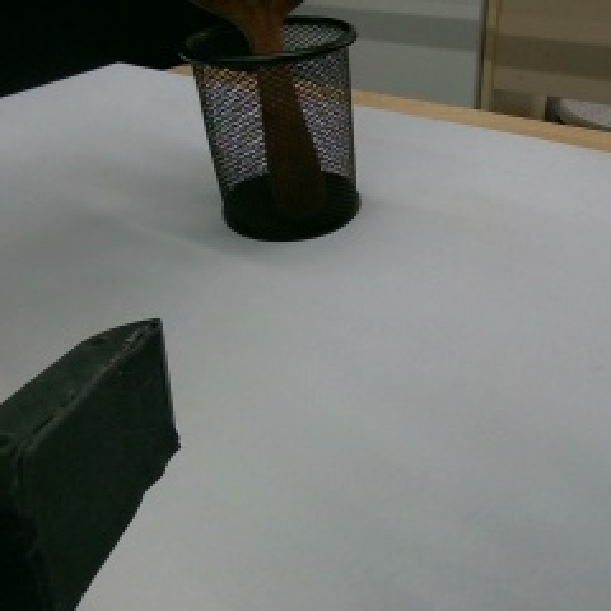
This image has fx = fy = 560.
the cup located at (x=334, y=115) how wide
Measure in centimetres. Close to 7.8cm.
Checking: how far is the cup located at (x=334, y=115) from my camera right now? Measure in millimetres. It's about 287mm away.
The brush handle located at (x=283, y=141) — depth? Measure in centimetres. Approximately 27.8cm.
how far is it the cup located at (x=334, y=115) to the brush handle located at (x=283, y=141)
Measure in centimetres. About 3.1cm apart.
